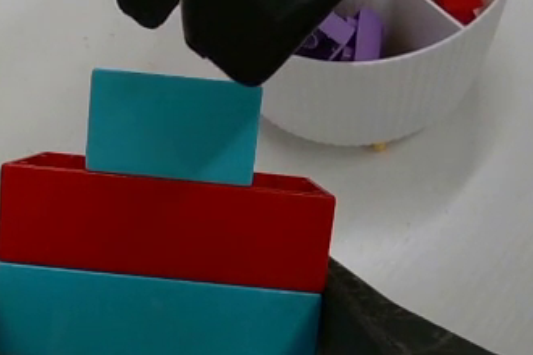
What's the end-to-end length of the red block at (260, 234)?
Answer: about 6.3 cm
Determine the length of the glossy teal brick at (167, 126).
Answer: about 3.2 cm
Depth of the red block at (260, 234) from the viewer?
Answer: about 12.1 cm
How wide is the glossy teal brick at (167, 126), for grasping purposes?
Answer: about 1.9 cm
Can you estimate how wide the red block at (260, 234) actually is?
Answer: about 1.9 cm
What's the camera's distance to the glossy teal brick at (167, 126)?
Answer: about 12.1 cm
